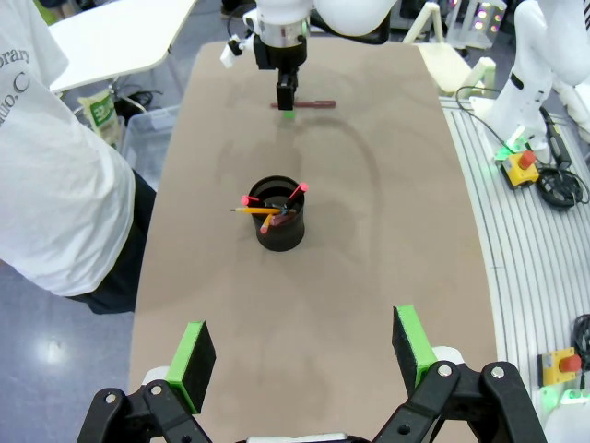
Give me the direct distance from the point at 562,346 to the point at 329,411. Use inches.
around 23.2 in
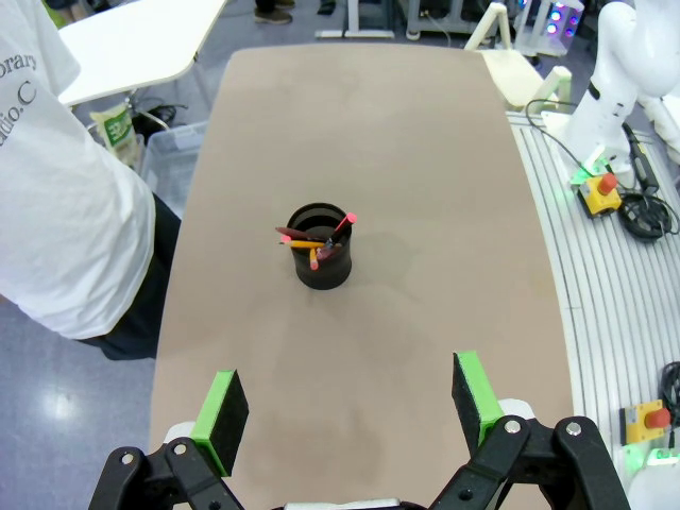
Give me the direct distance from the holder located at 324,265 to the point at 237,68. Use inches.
around 22.8 in
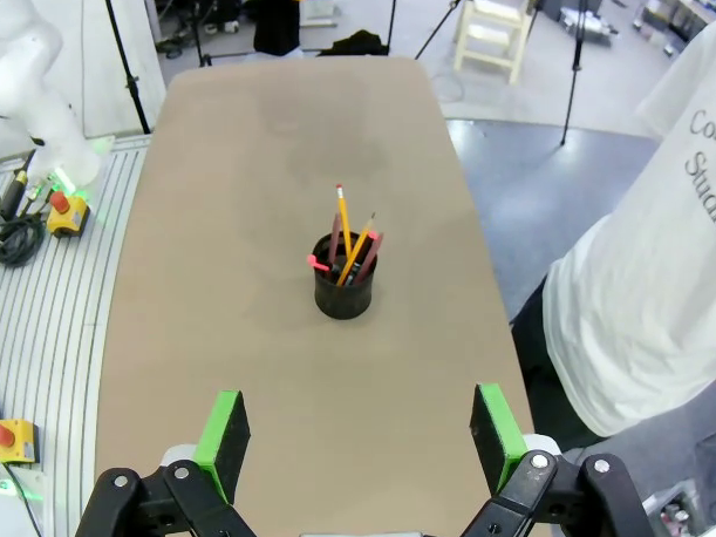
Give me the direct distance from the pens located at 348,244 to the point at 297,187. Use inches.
around 8.9 in
